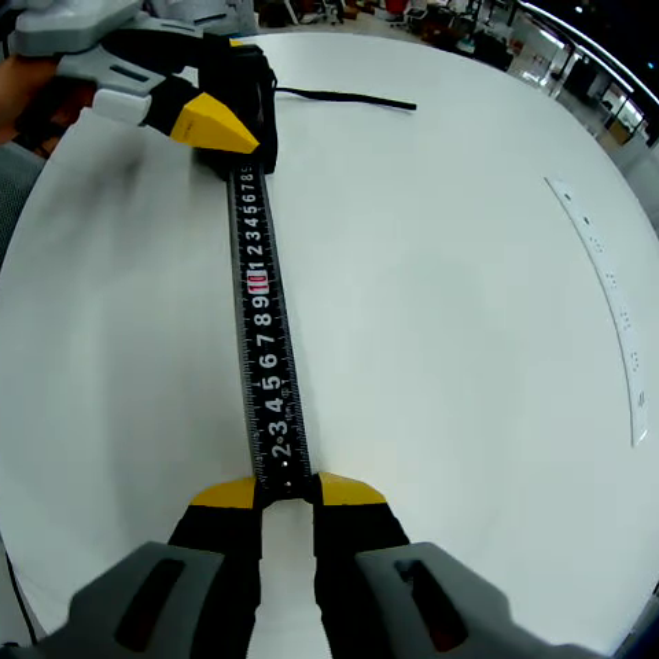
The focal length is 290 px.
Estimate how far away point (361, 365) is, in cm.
14.1
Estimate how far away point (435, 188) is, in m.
0.173
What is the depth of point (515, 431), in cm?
12.6
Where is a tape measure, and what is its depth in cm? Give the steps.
Position in the image: (273, 408)
Endpoints: (238, 333), (287, 326)
Apparent span = √((287 − 238)² + (333 − 326)²) = 49 px
True span ≈ 2.2 cm
Distance from the camera = focal length × true span / apparent span = 290 × 2.2 / 49 = 13.0 cm
